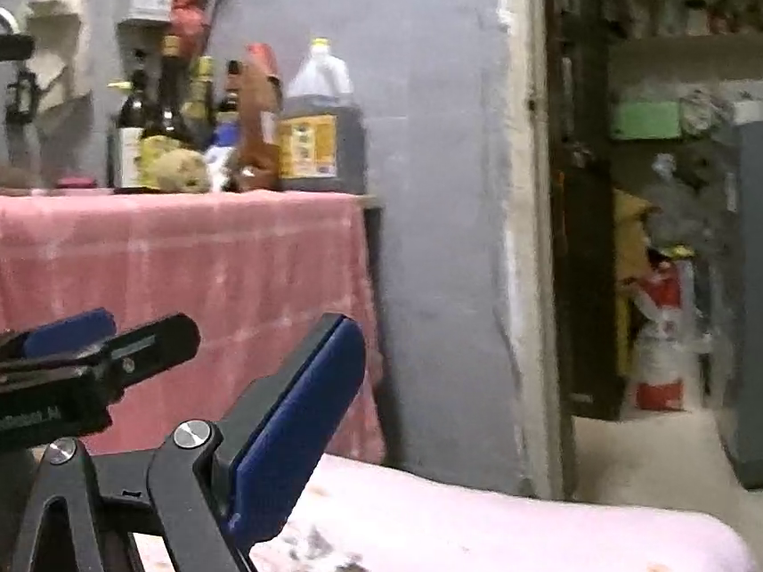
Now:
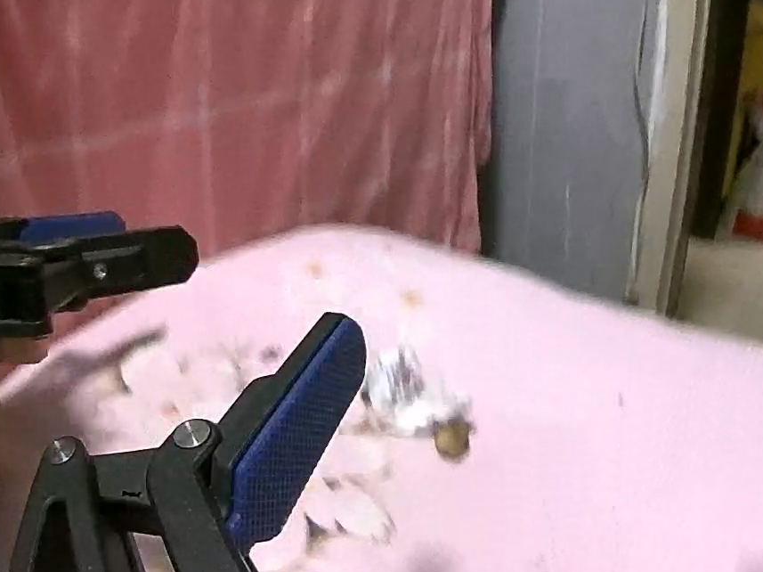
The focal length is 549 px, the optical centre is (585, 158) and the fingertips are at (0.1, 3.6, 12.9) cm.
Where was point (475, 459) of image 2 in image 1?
out of view
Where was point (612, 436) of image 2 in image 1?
[472, 570]
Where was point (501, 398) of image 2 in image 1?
[385, 553]
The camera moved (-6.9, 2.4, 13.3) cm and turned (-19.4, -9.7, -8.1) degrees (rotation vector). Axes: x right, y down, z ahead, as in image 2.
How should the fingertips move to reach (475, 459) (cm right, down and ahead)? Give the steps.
Match in image 1: out of view, so can't triangulate
Estimated depth ≈ 20.2 cm
Right of the camera ≈ -4.6 cm
Down from the camera ≈ 12.6 cm
From the fingertips = (right, down, depth) − fingertips = (-4.6, 12.6, 20.2) − (0.1, 3.6, 12.9) = (-4.7, 9.0, 7.3) cm
Between the fingers? no
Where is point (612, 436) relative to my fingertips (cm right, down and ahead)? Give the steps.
Match in image 1: (472, 570)
Lens distortion: too large to triangulate
Estimated depth ≈ 22.1 cm
Right of the camera ≈ 1.2 cm
Down from the camera ≈ 12.3 cm
From the fingertips = (right, down, depth) − fingertips = (1.2, 12.3, 22.1) − (0.1, 3.6, 12.9) = (1.1, 8.7, 9.2) cm
Between the fingers? no
